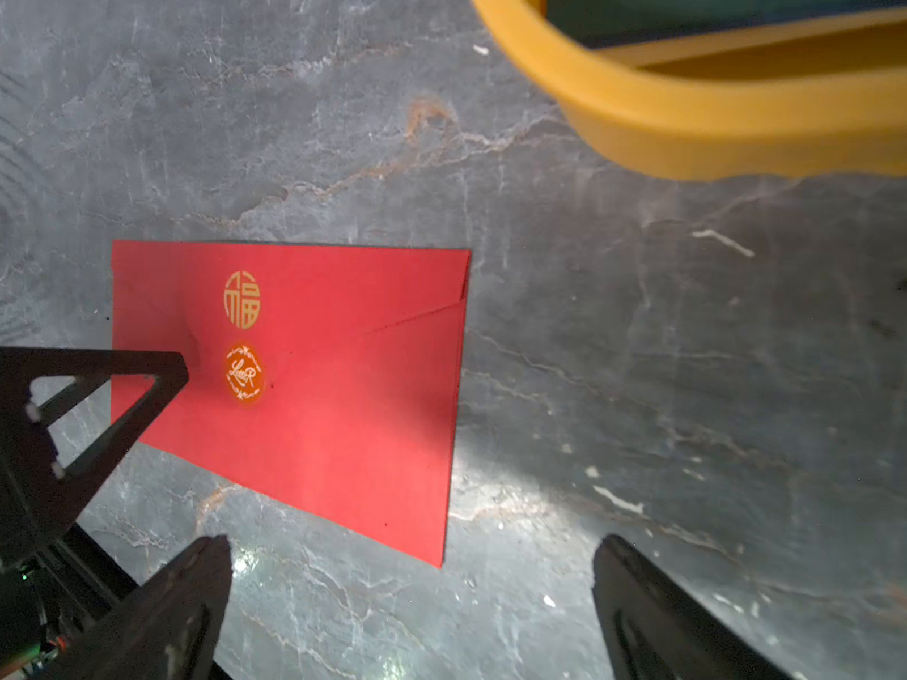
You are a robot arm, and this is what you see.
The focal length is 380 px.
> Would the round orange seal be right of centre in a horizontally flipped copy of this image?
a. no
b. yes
b
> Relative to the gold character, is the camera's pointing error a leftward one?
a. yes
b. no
b
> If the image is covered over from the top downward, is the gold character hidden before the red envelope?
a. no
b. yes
b
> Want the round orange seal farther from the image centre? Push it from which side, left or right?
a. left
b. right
b
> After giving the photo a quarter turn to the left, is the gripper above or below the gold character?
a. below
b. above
b
